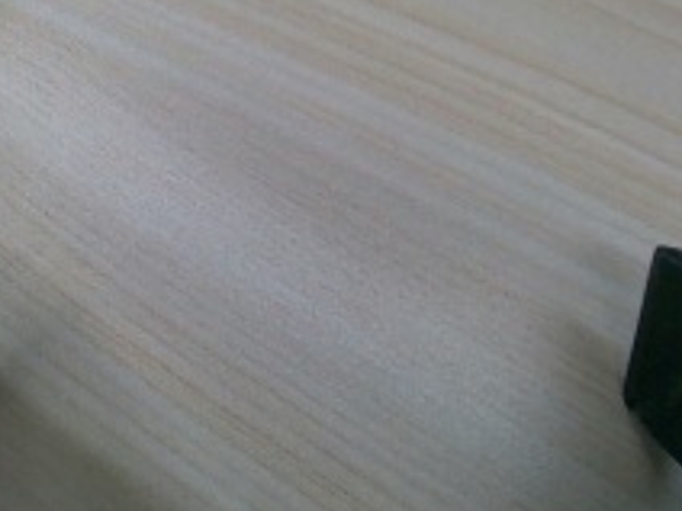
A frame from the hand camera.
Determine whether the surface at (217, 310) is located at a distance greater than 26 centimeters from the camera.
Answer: no
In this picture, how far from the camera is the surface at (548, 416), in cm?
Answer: around 10.5 centimeters
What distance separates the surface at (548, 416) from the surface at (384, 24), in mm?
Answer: around 73 millimeters
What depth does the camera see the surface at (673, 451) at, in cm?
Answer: around 8.8 centimeters
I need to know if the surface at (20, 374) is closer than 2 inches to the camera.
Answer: no
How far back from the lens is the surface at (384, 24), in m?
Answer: around 0.131 meters
